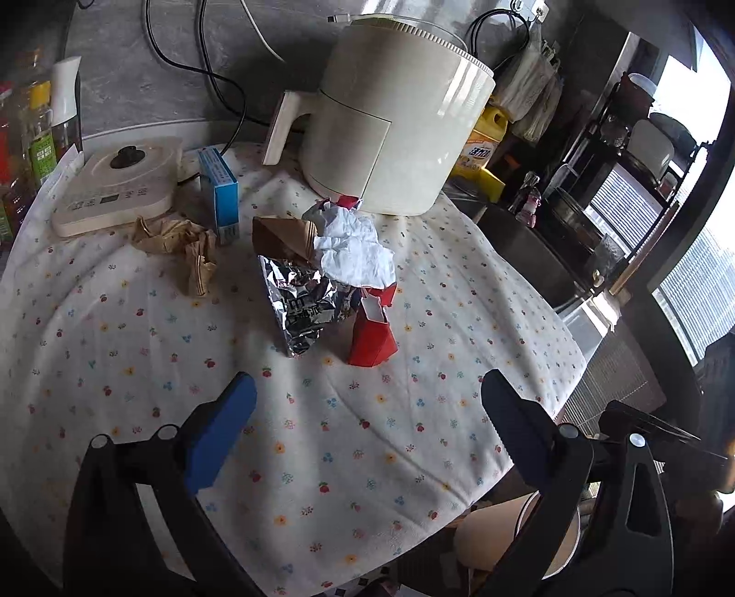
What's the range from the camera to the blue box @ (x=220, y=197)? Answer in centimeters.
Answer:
20.9 cm
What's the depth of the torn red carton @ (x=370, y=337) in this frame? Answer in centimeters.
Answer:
20.4 cm
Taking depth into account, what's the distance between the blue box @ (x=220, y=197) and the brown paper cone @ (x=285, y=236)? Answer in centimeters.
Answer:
7.5 cm
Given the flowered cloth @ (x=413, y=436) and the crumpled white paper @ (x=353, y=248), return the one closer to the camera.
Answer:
the flowered cloth
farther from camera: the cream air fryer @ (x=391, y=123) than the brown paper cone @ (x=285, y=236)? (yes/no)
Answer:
yes
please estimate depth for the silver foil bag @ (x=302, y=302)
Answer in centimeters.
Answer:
21.0 cm
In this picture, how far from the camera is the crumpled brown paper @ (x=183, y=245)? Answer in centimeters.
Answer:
21.9 cm
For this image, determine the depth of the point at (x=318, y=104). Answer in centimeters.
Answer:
30.0 cm
